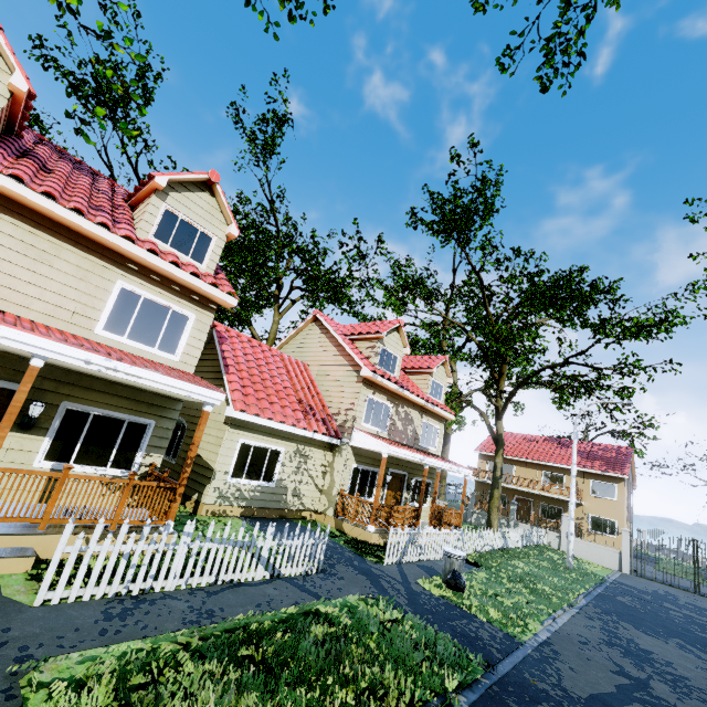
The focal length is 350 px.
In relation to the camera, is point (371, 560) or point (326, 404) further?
point (326, 404)

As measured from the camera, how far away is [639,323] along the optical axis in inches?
647

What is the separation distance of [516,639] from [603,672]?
1601 mm

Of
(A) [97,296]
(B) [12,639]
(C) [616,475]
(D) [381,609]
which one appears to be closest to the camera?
(B) [12,639]

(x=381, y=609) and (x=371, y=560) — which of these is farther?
(x=371, y=560)

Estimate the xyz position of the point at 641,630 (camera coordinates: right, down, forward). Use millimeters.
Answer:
(8579, 8250, 10539)

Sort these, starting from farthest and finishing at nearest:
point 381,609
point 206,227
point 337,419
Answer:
point 337,419 → point 206,227 → point 381,609

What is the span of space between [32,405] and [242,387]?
19.3 ft

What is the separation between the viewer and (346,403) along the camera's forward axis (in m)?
15.5

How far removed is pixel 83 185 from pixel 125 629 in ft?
32.2

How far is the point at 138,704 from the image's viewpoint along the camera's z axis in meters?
3.53

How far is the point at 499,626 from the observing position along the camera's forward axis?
26.8 ft

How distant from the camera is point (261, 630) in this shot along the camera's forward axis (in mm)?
5414

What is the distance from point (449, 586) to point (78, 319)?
11.2 metres

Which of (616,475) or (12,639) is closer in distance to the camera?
(12,639)

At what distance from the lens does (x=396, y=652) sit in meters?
5.53

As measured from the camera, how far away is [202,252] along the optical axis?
10.1 m

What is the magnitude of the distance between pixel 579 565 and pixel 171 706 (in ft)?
77.2

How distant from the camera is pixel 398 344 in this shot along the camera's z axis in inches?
685

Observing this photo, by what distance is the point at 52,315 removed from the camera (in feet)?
24.8

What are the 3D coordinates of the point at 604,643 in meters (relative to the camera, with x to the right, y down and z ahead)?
(6.21, 7.16, 8.73)

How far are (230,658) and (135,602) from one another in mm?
1933

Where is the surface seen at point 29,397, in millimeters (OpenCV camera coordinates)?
(-6675, 898, 7277)
